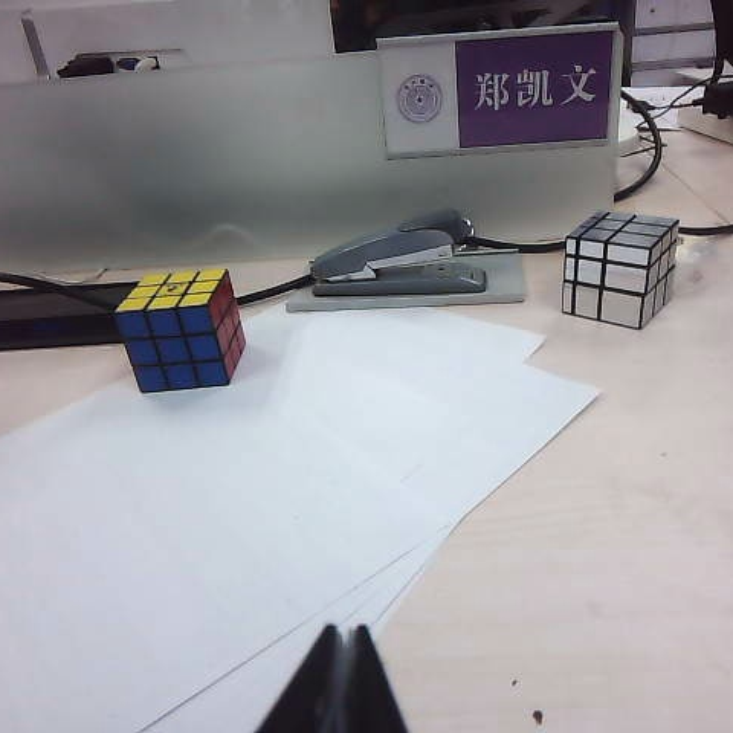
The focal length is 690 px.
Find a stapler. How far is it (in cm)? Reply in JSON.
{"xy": [408, 258], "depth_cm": 52.3}
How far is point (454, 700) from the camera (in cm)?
24.4
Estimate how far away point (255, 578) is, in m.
0.30
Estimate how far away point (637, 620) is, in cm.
26.6
